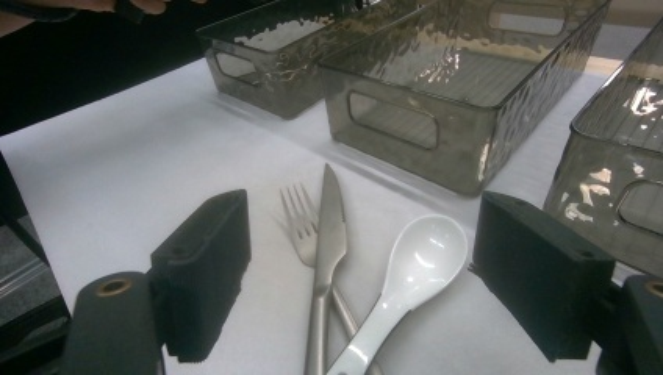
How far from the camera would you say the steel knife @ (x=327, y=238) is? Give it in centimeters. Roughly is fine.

23

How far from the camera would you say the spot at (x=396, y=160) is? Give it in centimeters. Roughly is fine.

28

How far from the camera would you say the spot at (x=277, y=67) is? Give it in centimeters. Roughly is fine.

33

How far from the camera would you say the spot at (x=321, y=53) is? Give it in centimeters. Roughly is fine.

36

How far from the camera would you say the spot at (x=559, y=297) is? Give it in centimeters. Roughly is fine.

7

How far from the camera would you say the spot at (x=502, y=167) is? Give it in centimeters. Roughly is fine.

27

